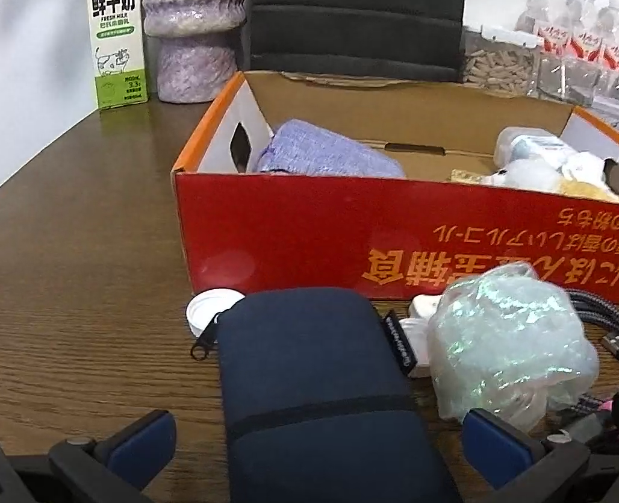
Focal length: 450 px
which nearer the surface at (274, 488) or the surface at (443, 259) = surface at (274, 488)
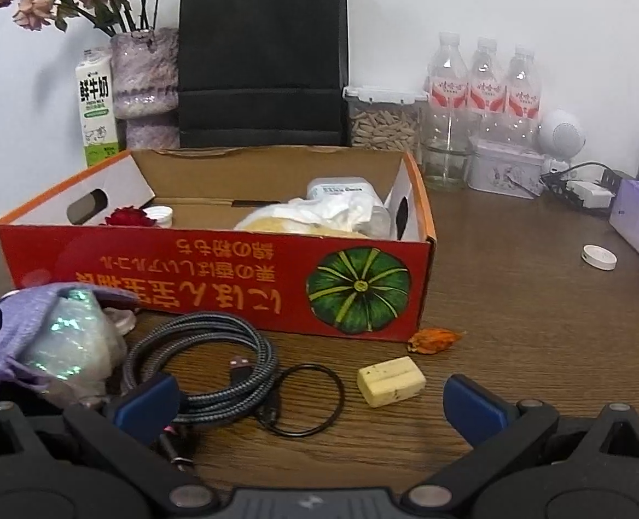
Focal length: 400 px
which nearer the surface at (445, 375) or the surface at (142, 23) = surface at (445, 375)
